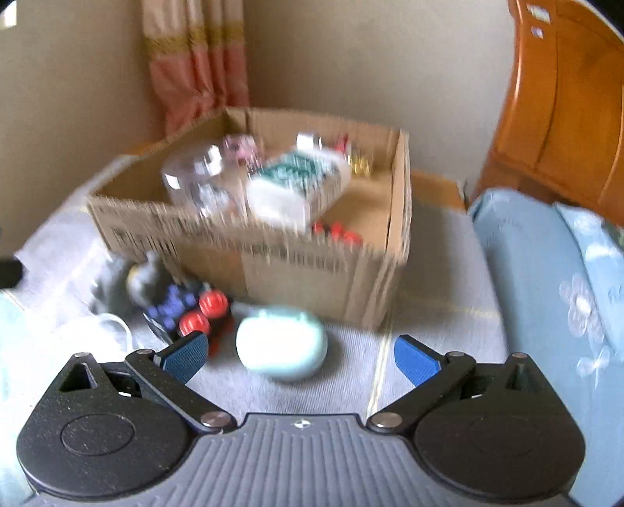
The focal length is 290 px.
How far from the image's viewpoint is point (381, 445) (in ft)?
0.148

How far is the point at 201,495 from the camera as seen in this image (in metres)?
0.032

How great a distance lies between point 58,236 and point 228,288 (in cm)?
26.0

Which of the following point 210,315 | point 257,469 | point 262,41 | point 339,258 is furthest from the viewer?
point 262,41

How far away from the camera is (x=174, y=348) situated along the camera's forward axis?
0.108 metres

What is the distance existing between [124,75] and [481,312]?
32.34 inches

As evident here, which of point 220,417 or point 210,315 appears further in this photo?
point 210,315

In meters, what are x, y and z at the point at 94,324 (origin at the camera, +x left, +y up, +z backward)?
(0.175, -0.048, -0.198)

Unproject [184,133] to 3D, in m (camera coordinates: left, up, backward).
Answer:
(0.137, 0.158, -0.297)

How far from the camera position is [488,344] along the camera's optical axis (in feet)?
0.652

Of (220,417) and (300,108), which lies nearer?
(220,417)

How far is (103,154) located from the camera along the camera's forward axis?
0.542m

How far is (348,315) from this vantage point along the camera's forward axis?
19.2cm

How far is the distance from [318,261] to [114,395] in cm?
12.9

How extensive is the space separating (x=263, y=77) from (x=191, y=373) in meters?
0.949

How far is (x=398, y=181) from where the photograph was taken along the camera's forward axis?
10.59 inches

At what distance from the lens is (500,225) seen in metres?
0.494

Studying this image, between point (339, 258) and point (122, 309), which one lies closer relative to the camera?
point (339, 258)

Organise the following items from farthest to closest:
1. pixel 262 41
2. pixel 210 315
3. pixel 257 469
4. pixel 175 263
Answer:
pixel 262 41
pixel 175 263
pixel 210 315
pixel 257 469

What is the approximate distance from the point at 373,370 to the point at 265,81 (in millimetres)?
925

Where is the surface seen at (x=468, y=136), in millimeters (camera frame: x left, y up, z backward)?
(-500, 393, -701)

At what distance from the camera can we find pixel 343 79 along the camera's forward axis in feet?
2.385

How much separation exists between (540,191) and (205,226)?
0.785 meters
